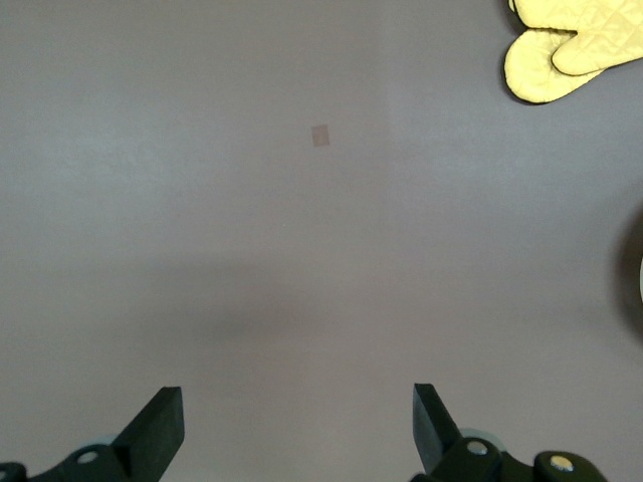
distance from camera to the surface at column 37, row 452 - 68.1 cm
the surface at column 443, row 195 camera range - 56.7 cm
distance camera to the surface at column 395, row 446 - 62.4 cm
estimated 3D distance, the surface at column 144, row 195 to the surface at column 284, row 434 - 44.7 cm
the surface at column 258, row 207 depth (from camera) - 59.2 cm
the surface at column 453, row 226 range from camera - 57.2 cm
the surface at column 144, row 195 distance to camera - 60.6 cm
